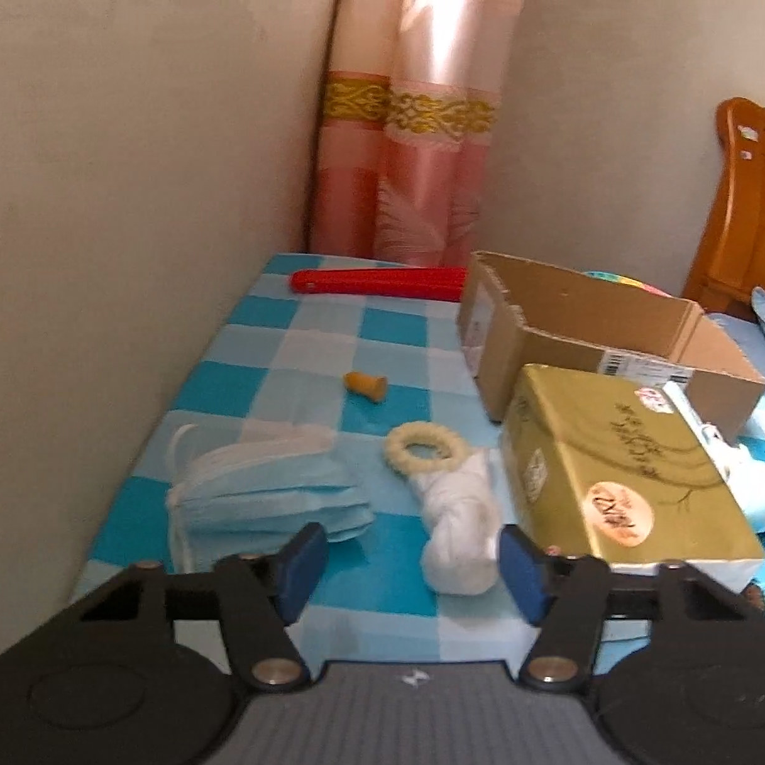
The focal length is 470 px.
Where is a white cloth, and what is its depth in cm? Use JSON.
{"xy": [459, 511], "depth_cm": 17.7}
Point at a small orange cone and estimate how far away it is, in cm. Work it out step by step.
Pixel: (373, 387)
Edge pixels: (343, 382), (386, 391)
Size in pixels = √((386 - 343)² + (391 - 382)²) = 44 px
True size ≈ 2.8 cm
Distance = focal length × true size / size in pixels = 470 × 2.8 / 44 = 29.9 cm
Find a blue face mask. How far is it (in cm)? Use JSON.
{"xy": [243, 498], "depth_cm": 17.6}
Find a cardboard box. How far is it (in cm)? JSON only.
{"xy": [610, 475], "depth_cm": 17.6}
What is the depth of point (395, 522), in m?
0.219
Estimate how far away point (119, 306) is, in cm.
18.4
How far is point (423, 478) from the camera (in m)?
0.219
